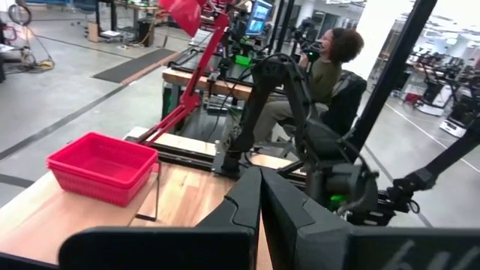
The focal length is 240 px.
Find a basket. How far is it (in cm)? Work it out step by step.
Location: (121, 164)
Edges: (91, 196), (108, 137)
Span in the image = √((108 - 91)² + (196 - 137)²) = 61 px
Actual span ≈ 12.4 cm
Depth = focal length × actual span / span in the image = 240 × 12.4 / 61 = 48.8 cm
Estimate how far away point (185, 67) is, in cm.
195.2
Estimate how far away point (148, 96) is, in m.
3.38
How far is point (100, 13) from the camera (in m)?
5.43
